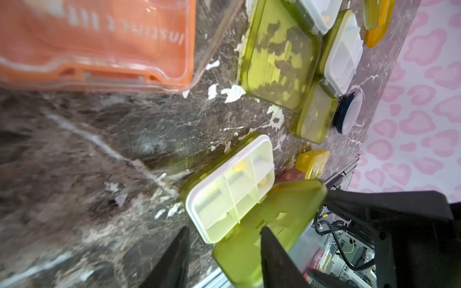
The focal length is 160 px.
Please check if the fingers are aligned to the cross-marked lime lid at <282, 51> within 5 cm. (Y/N)
=> N
Teleop check — nudging the hand 8 cm forward, would it still be short of the white divided pillbox tray at <223, 197>? (Y/N)
=> N
What is the projected distance from the fingertips to the cross-marked lime lid at <282, 51> along the approach direction in cm? A rough figure will do.
=> 10 cm
